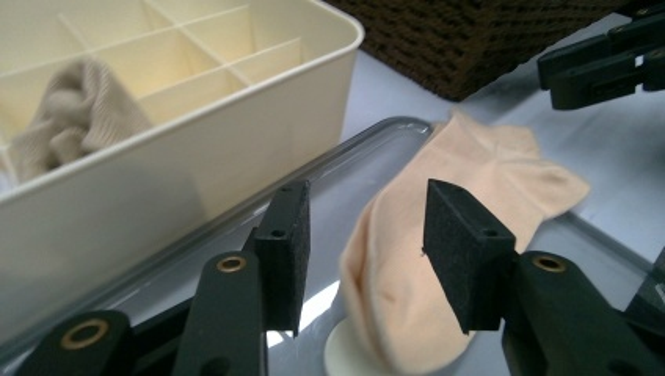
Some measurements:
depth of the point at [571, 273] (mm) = 65
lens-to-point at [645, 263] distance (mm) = 182
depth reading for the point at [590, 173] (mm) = 229
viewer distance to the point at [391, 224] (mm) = 173
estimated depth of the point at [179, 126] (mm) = 129
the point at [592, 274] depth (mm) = 179
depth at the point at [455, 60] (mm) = 249
